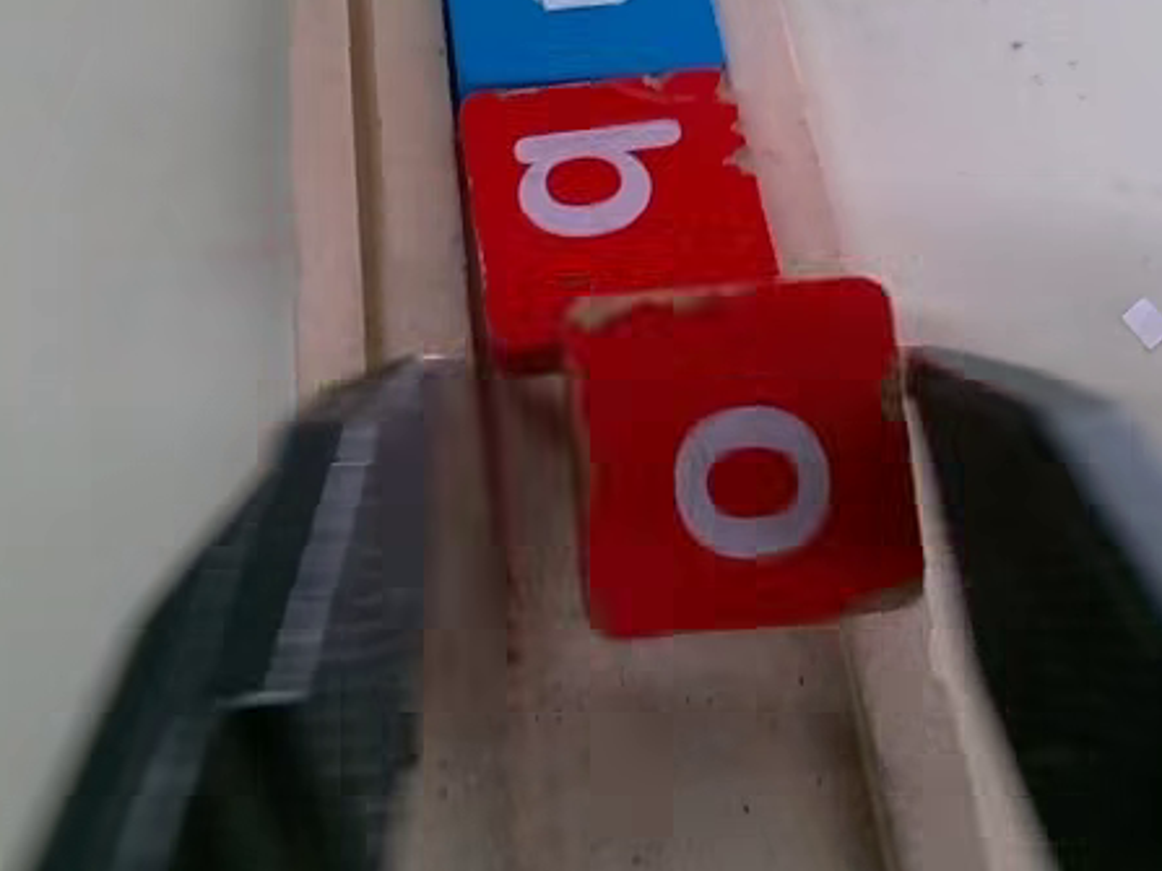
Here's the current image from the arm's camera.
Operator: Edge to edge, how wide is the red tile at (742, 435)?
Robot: 3.0 cm
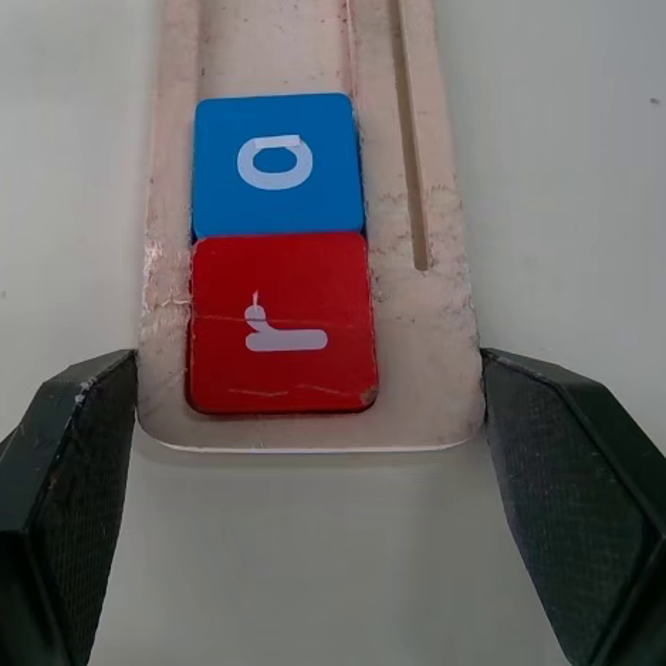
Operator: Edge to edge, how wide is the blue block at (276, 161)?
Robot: 3.0 cm
